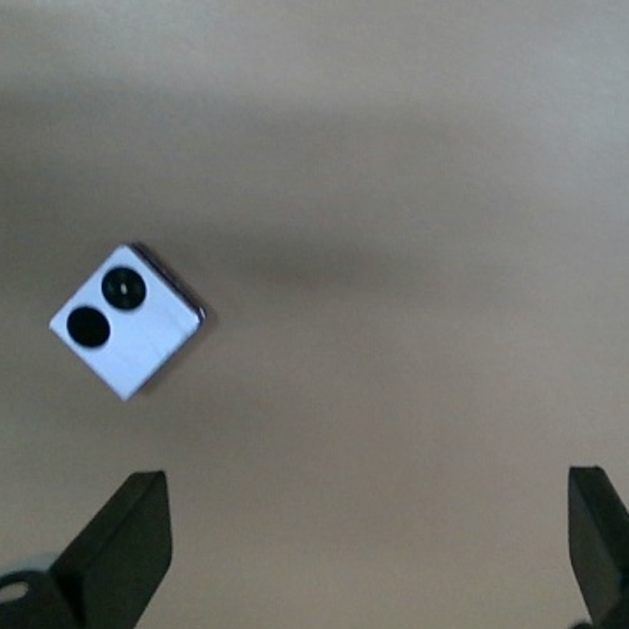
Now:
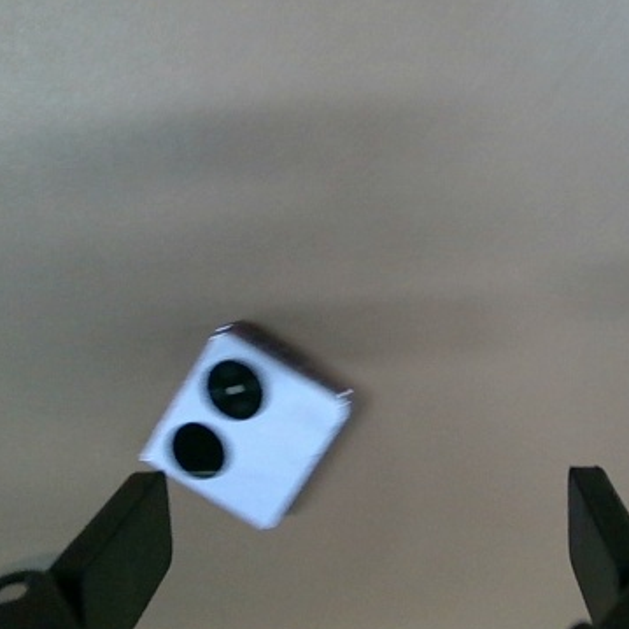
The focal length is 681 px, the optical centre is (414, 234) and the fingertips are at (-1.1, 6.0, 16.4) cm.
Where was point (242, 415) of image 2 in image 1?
[124, 309]
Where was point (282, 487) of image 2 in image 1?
[143, 369]
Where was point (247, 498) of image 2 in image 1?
[116, 372]
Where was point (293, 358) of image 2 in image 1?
[168, 277]
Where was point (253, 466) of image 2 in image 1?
[124, 348]
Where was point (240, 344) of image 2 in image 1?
[135, 257]
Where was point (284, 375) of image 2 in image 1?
[162, 287]
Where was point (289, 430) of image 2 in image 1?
[156, 327]
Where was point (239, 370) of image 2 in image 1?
[129, 276]
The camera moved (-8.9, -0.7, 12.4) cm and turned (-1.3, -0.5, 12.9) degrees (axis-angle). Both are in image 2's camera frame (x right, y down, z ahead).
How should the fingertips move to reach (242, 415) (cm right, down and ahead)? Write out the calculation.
Same point in image 1: (124, 309)
Lens distortion: small
With the camera's turn undone = (124, 309) rotated by (1.3, 0.5, -12.9) degrees = (154, 355)
Disparity in x = 154 - 242 = -88 px
Pixels from centre = 154 - 414 = -260 px
Depth = (focal length * move right - pixels from centre * move ahead) / disparity = (681 * (-8.9) - (-260) * 12.4) / (-88) = (-6060.9 - (-3224)) / (-88) = -2836.9 / (-88) = 32.2 cm
Right of the camera = (x - centre x) * depth / focal length = (242 - 414) * 32.2 / 681 = -8.1 cm
Down from the camera = (y - centre y) * depth / focal length = (415 - 234) * 32.2 / 681 = 8.6 cm
Offset = (right, down, depth) - fingertips = (-8.1, 8.6, 32.2) - (-1.1, 6.0, 16.4) = (-7.0, 2.6, 15.8) cm
Would closing now pinch that exact spot? no
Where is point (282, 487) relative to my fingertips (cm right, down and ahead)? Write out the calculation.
Same point in image 1: (143, 369)
Lens distortion: small
With the camera's turn undone = (143, 369) rotated by (1.3, 0.5, -12.9) degrees = (186, 409)
Disparity in x = 186 - 282 = -96 px
Pixels from centre = 186 - 414 = -228 px
Depth = (focal length * move right - pixels from centre * move ahead) / disparity = (681 * (-8.9) - (-228) * 12.4) / (-96) = (-6060.9 - (-2827.2)) / (-96) = -3233.7 / (-96) = 33.7 cm
Right of the camera = (x - centre x) * depth / focal length = (282 - 414) * 33.7 / 681 = -6.5 cm
Down from the camera = (y - centre y) * depth / focal length = (487 - 234) * 33.7 / 681 = 12.5 cm
Offset = (right, down, depth) - fingertips = (-6.5, 12.5, 33.7) - (-1.1, 6.0, 16.4) = (-5.4, 6.5, 17.3) cm
Would closing now pinch that exact spot? no
